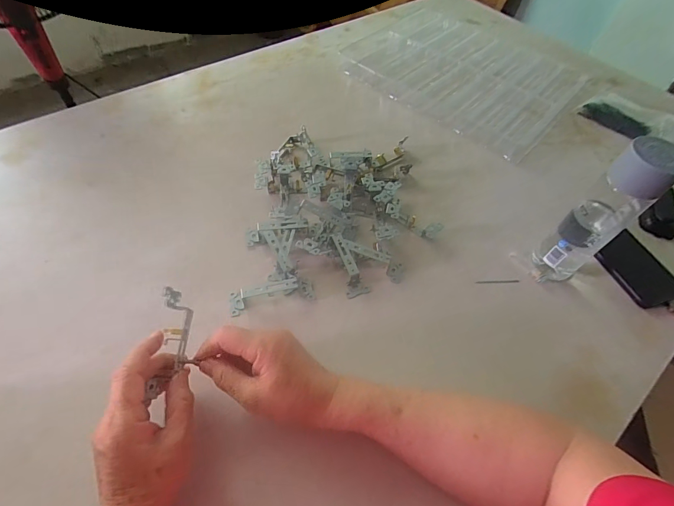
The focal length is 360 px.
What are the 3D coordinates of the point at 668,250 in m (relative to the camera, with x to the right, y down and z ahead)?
(0.522, -0.003, 0.569)

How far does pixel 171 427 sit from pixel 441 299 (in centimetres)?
33.6

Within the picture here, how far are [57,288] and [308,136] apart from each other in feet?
1.39

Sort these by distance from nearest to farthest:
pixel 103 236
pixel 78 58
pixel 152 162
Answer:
pixel 103 236 → pixel 152 162 → pixel 78 58

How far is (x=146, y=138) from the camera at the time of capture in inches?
24.35

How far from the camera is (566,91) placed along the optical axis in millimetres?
740

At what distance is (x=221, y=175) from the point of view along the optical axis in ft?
1.91

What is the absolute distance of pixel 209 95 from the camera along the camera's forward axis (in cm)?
70.9

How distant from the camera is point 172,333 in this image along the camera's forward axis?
365mm

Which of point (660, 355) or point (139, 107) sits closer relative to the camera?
point (660, 355)

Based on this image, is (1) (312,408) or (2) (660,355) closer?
(1) (312,408)

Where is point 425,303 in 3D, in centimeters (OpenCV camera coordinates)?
(11.4, 6.5, 47.1)

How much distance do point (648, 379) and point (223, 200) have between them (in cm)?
60.3

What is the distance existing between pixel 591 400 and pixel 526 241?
215 millimetres

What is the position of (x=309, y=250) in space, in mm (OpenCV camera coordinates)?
(-37, -4, 482)

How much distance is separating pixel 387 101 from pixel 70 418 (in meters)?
0.69

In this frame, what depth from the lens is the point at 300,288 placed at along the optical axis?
0.47m

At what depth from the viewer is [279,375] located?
327 millimetres

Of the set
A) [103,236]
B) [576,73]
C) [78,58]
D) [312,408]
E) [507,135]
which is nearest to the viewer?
[312,408]

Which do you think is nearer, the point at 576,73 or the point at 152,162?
the point at 152,162

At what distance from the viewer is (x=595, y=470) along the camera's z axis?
0.28m

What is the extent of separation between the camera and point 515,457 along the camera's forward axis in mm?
314

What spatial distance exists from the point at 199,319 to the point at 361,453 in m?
0.24
